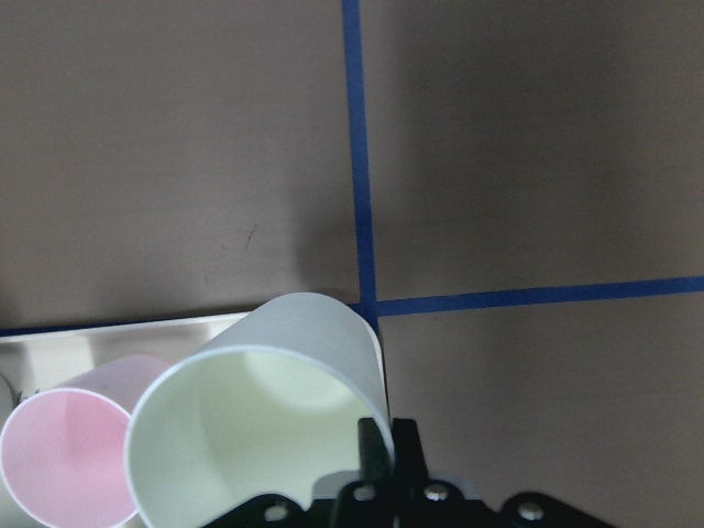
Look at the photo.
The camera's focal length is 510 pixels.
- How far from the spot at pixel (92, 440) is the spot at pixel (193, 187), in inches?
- Approx. 5.9 inches
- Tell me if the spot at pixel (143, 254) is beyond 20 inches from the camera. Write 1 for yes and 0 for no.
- 0
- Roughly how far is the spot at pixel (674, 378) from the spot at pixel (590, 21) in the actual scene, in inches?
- Approx. 8.6 inches
